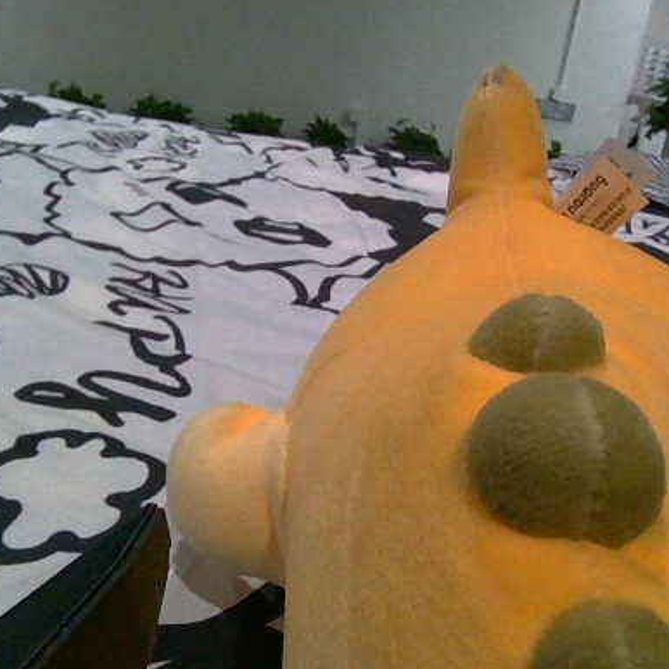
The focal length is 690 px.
How far is the soft orange-yellow plush toy at (389, 543) from the end effector fingertips? Answer in a sentence. Distance from the claw tips to the soft orange-yellow plush toy at (389, 543) is estimated at 15 mm.
